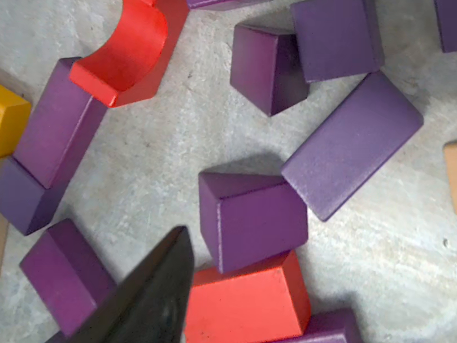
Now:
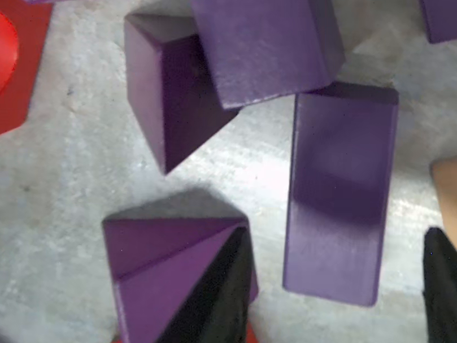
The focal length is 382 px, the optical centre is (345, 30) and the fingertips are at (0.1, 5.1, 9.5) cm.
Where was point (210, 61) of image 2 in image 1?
[301, 51]
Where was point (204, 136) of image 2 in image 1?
[291, 102]
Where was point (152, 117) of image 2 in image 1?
[263, 82]
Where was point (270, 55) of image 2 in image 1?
[340, 50]
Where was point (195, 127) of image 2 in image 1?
[286, 94]
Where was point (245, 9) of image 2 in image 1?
[327, 20]
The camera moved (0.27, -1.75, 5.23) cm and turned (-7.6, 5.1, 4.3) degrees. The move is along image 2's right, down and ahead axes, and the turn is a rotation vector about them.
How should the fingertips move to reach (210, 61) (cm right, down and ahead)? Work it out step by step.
In image 1: (301, 51)
Lens distortion: small
Without the rotation = (301, 51) rotated by (7.6, -5.1, -4.3) degrees = (266, 5)
Parallax in x = 266 − 210 = 56 px
Pixels from centre = 266 − 345 = -79 px
Depth = (focal length × move right − pixels from centre × move ahead) ÷ parallax = (382 × 0.27 − (-79) × 5.23) ÷ 56 = (103.14 − (-413.17)) ÷ 56 = 516.31 ÷ 56 = 9.2 cm
Right of the camera = (x − centre x) × depth ÷ focal length = (210 − 345) × 9.2 ÷ 382 = -3.3 cm
Down from the camera = (y − centre y) × depth ÷ focal length = (61 − 30) × 9.2 ÷ 382 = 0.7 cm
Offset = (right, down, depth) − fingertips = (-3.3, 0.7, 9.2) − (0.1, 5.1, 9.5) = (-3.4, -4.4, -0.3) cm
Between the fingers? no
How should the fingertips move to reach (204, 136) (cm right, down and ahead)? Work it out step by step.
In image 1: (291, 102)
Lens distortion: small
Without the rotation = (291, 102) rotated by (7.6, -5.1, -4.3) degrees = (261, 56)
Parallax in y = 56 − 136 = -80 px
Pixels from centre = 56 − 30 = 26 px
Depth = (focal length × move down − pixels from centre × move ahead) ÷ parallax = (382 × (-1.75) − 26 × 5.23) ÷ (-80) = (-668.5 − 135.98) ÷ (-80) = -804.48 ÷ (-80) = 10.1 cm
Right of the camera ≈ -3.7 cm
Down from the camera ≈ 2.6 cm
Offset = (right, down, depth) − fingertips = (-3.7, 2.6, 10.1) − (0.1, 5.1, 9.5) = (-3.8, -2.5, 0.6) cm
Between the fingers? no
